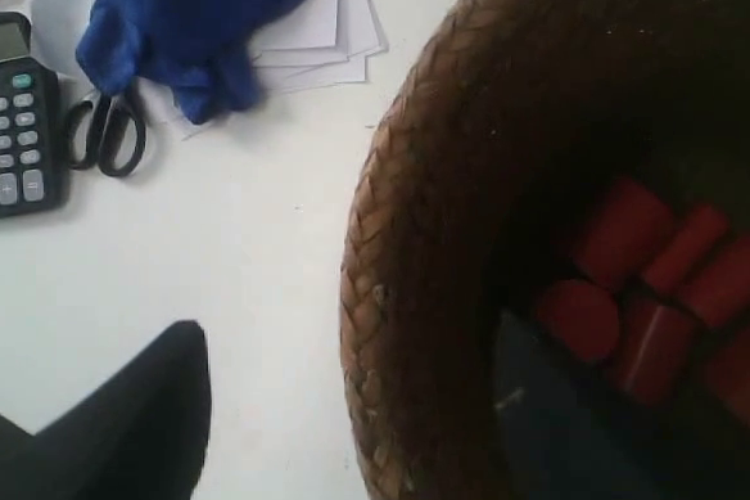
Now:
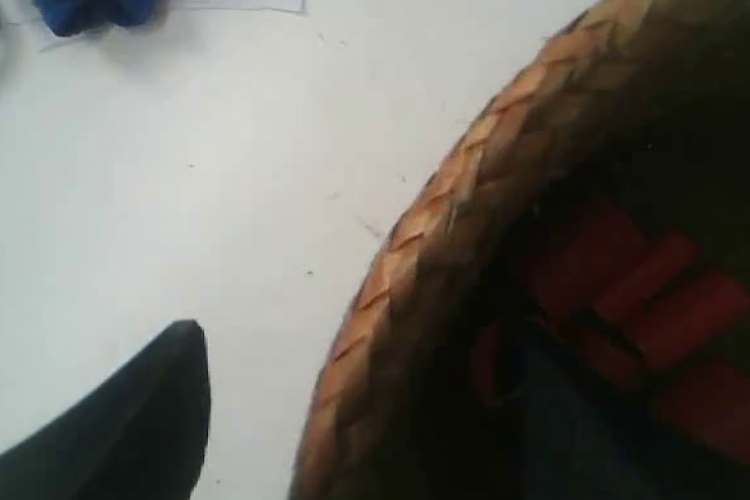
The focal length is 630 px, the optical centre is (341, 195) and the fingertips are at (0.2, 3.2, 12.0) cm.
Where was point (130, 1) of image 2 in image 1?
[240, 93]
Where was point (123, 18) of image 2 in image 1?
[237, 105]
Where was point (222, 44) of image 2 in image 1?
[310, 114]
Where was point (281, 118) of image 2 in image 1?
[359, 162]
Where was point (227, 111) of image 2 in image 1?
[319, 163]
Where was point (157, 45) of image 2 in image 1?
[264, 122]
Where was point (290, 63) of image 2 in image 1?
[361, 120]
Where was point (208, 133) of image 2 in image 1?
[306, 181]
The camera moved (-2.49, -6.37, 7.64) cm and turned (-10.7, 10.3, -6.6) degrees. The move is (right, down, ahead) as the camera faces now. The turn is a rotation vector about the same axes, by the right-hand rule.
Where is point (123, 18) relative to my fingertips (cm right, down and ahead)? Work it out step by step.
Same point in image 1: (237, 105)
Lens distortion: small
With the camera's turn undone = (237, 105) rotated by (10.7, -10.3, 6.6) degrees = (127, -47)
Disparity in y = -47 - 18 = -65 px
Pixels from centre = -47 - 195 = -242 px
Depth = (focal length * move down - pixels from centre * move ahead) / disparity = (630 * (-6.37) - (-242) * 7.64) / (-65) = (-4013.1 - (-1848.88)) / (-65) = -2164.22 / (-65) = 33.3 cm
Right of the camera ~ -11.4 cm
Down from the camera ~ -9.2 cm
From the fingertips = (right, down, depth) - fingertips = (-11.4, -9.2, 33.3) - (0.2, 3.2, 12.0) = (-11.6, -12.4, 21.3) cm
Is that point where the fingertips would close? no
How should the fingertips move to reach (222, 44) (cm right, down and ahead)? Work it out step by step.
Same point in image 1: (310, 114)
Lens distortion: small
With the camera's turn undone = (310, 114) rotated by (10.7, -10.3, 6.6) degrees = (208, -24)
Disparity in y = -24 - 44 = -68 px
Pixels from centre = -24 - 195 = -219 px
Depth = (focal length * move down - pixels from centre * move ahead) / disparity = (630 * (-6.37) - (-219) * 7.64) / (-68) = (-4013.1 - (-1673.16)) / (-68) = -2339.94 / (-68) = 34.4 cm
Right of the camera = (x - centre x) * depth / focal length = (222 - 341) * 34.4 / 630 = -6.5 cm
Down from the camera = (y - centre y) * depth / focal length = (44 - 195) * 34.4 / 630 = -8.2 cm
From the fingertips = (right, down, depth) - fingertips = (-6.5, -8.2, 34.4) - (0.2, 3.2, 12.0) = (-6.7, -11.4, 22.4) cm
Is that point where the fingertips would close? no
